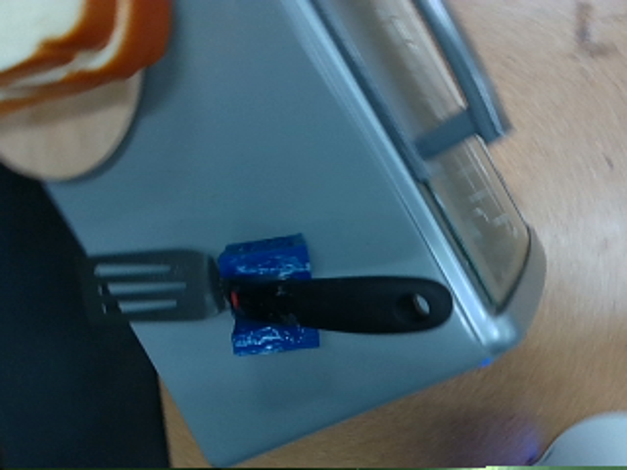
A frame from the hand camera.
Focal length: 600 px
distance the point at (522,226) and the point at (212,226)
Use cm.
22.2
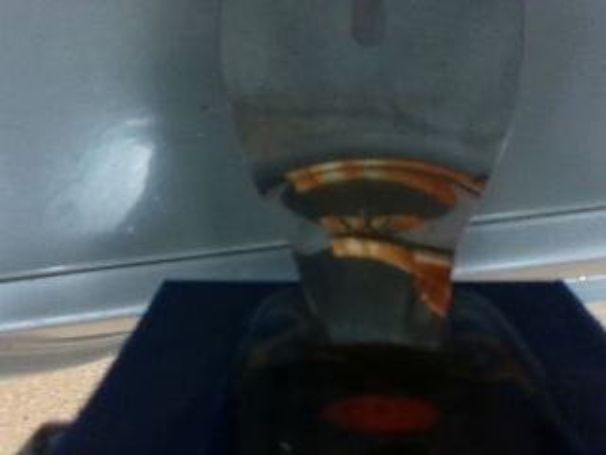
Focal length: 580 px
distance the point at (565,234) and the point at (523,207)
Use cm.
0.9
